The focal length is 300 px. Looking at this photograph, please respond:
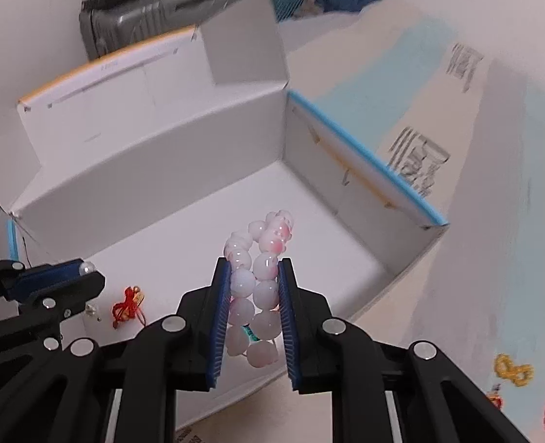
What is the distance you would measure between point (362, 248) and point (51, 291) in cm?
30.9

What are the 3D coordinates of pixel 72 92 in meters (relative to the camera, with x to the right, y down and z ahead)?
(-0.314, -0.196, 0.360)

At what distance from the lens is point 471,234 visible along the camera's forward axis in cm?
37.6

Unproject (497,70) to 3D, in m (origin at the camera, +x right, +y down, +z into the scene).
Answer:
(0.723, -0.449, 0.656)

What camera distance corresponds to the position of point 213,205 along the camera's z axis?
14.36 inches

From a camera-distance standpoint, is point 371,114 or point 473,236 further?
point 371,114

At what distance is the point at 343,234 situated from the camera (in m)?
0.349

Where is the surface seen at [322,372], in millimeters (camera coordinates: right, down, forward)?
(13, 38, 68)

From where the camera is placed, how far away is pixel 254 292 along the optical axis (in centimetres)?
11.6

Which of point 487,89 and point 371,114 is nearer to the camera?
point 371,114

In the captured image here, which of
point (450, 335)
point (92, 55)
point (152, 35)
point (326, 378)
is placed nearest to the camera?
point (326, 378)

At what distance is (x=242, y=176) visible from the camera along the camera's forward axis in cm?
38.5

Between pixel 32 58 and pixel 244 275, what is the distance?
0.851 m

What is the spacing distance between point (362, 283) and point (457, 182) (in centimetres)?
27.4

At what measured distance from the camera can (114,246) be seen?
1.067ft

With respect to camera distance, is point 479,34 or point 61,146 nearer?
point 61,146

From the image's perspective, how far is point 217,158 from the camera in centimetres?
33.4

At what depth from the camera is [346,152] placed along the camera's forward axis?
11.25 inches

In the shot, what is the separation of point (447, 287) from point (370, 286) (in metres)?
0.114

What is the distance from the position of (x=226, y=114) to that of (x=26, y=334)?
269 mm

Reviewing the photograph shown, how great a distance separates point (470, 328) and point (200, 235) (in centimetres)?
35.5

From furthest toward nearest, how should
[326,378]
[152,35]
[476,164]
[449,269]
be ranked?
[152,35], [476,164], [449,269], [326,378]

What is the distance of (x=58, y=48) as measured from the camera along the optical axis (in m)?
0.549
